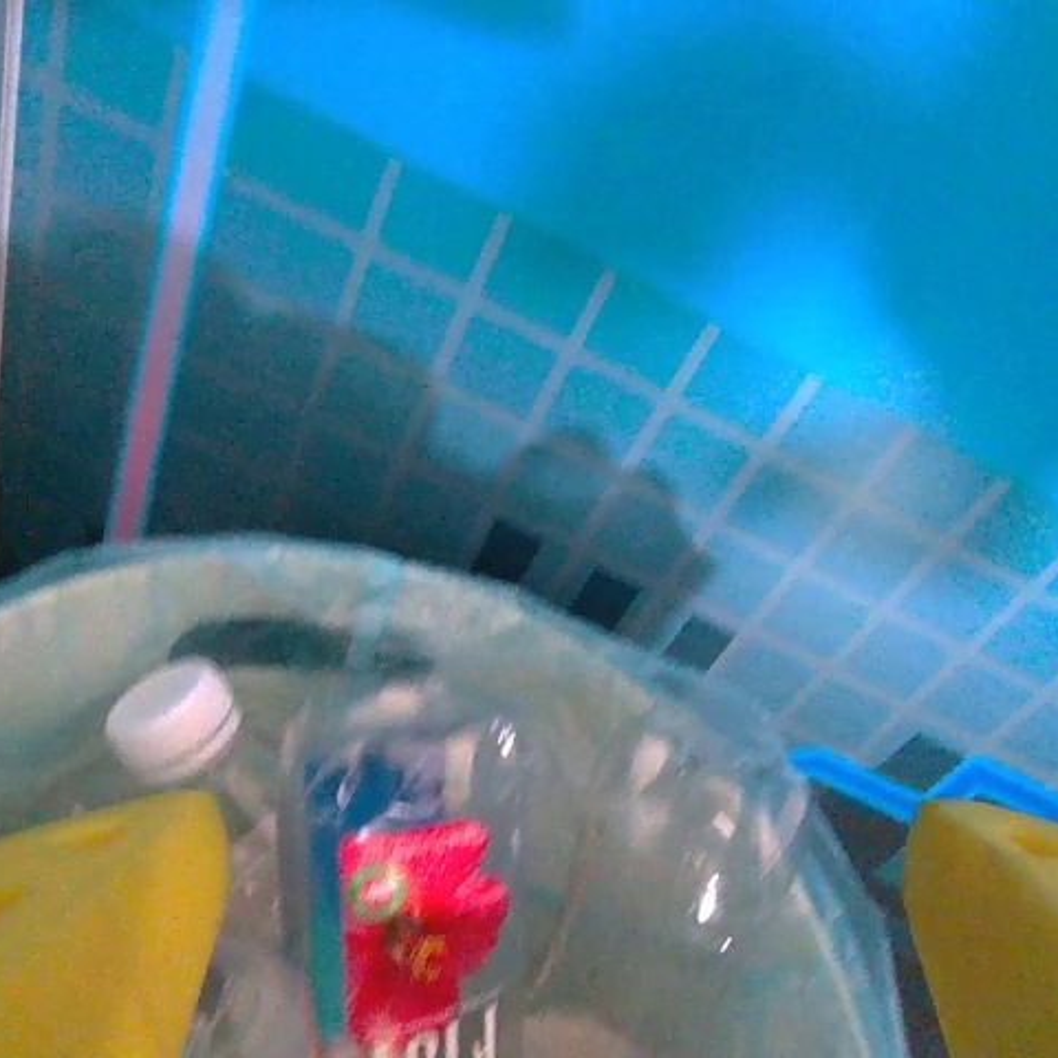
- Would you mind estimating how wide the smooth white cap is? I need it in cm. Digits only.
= 3.1
